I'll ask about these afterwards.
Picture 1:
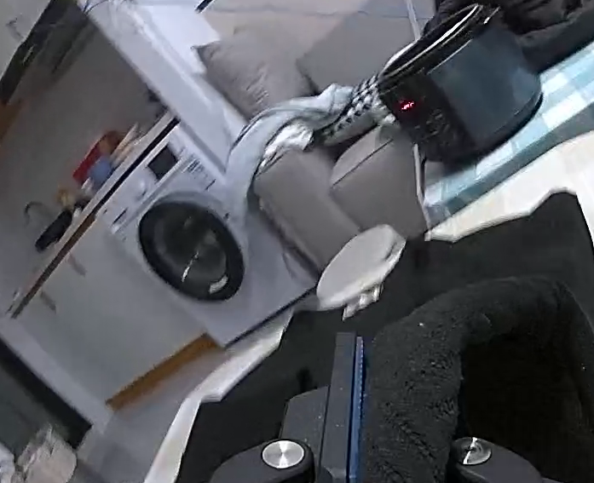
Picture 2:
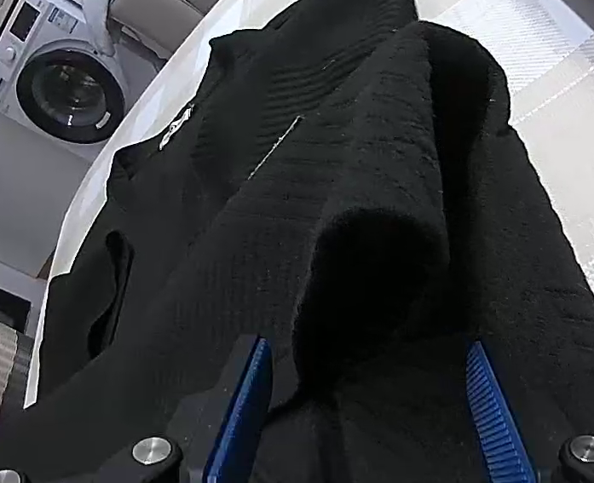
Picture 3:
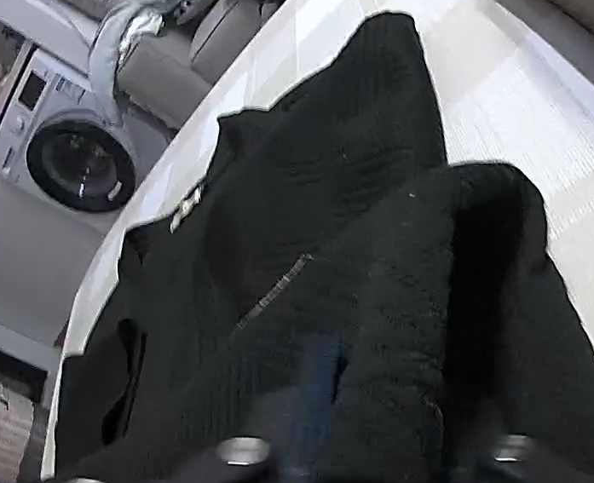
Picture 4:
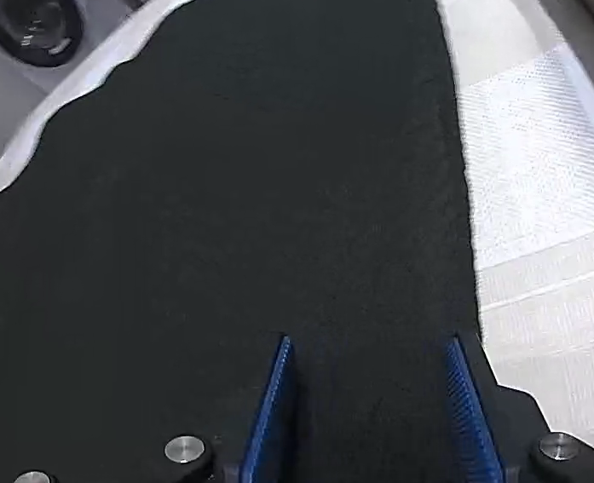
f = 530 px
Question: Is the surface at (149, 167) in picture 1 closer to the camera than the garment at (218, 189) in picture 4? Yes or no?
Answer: No

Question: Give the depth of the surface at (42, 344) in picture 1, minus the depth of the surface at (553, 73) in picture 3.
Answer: 10.6 feet

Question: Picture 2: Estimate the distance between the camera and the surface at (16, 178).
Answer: 9.3 feet

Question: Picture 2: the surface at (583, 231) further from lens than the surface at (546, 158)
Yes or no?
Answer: No

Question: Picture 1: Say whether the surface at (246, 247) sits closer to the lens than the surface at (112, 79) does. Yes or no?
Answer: Yes

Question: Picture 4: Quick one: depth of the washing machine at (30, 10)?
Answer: 6.7 feet

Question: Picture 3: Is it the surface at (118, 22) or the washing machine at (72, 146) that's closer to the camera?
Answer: The surface at (118, 22)

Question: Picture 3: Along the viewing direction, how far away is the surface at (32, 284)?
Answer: 10.1 feet

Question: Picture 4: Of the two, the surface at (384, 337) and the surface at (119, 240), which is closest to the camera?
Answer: The surface at (384, 337)

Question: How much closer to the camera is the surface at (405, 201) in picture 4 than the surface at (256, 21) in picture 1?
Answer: 8.3 feet

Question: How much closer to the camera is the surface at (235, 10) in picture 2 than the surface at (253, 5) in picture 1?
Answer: 7.2 feet

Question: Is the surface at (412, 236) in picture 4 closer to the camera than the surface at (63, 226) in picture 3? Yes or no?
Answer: Yes

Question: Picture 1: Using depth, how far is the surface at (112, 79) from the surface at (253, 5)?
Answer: 3.1 feet

